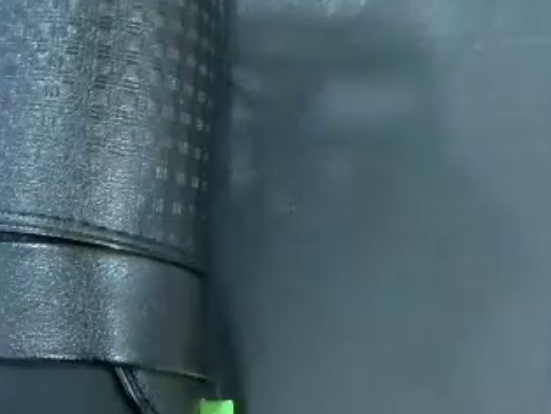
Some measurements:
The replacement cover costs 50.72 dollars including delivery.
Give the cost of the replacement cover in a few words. 50.72 dollars
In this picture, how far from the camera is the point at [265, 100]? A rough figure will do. 0.20 m
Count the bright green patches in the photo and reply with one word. One
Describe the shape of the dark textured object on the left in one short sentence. It looks rounded, like the side of a cylinder.
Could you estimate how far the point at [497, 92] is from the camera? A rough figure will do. 0.20 m
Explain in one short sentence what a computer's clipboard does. It temporarily holds copied or cut data so it can be pasted elsewhere.
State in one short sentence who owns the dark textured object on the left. I can't tell from the photo who owns it.
